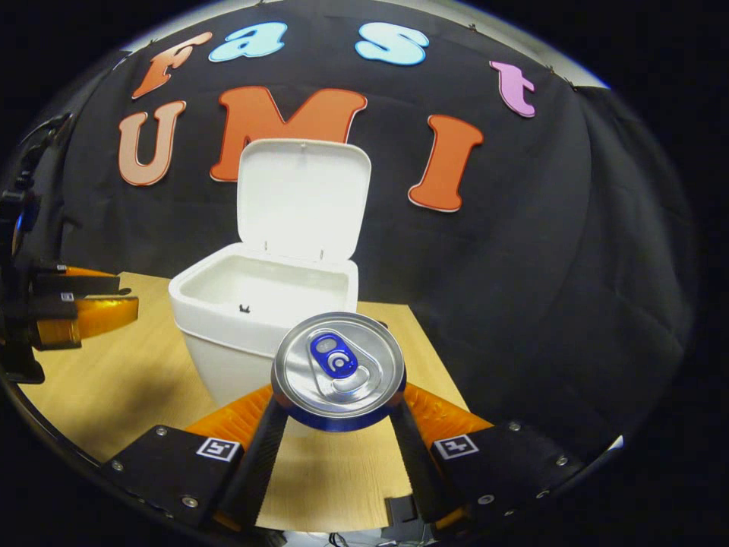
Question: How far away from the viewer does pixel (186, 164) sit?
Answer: It's 44.7 cm away.

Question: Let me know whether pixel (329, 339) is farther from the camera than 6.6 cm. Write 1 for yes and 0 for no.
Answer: 1

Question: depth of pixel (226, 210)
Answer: Pixel (226, 210) sits about 55.3 cm away.

